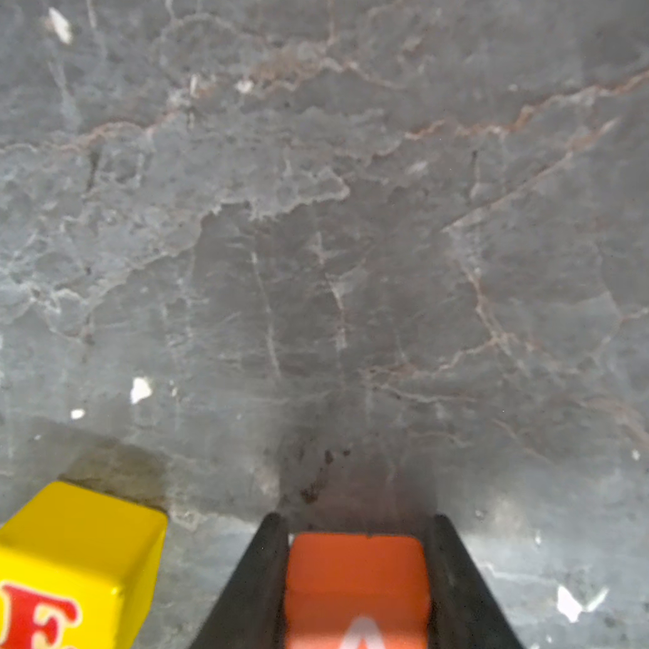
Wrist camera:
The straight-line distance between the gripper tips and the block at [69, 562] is 6.0cm.
